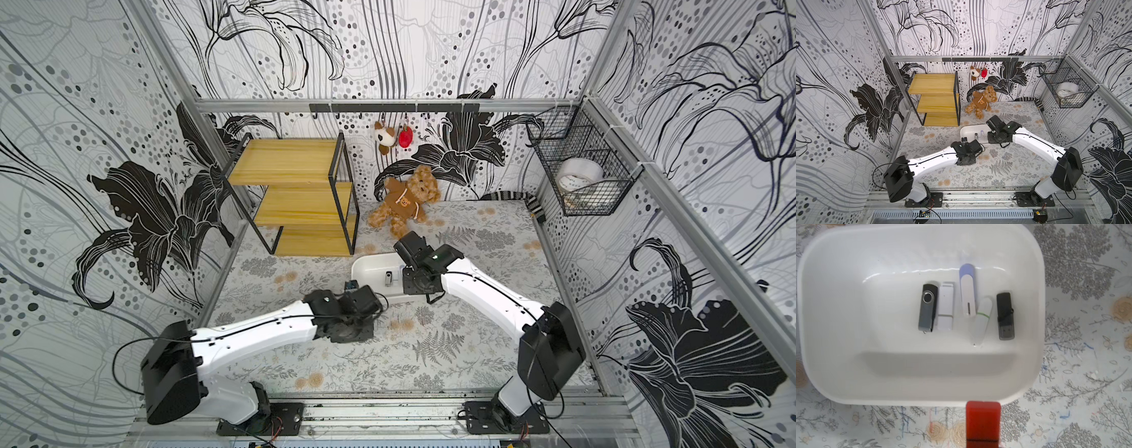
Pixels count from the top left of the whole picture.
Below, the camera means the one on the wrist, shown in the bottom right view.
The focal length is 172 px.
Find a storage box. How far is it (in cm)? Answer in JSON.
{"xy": [826, 335], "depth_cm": 19.9}
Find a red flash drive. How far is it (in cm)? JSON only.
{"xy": [982, 425], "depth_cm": 8.2}
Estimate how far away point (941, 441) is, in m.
0.239
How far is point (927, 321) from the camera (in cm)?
21.9
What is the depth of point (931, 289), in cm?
21.9
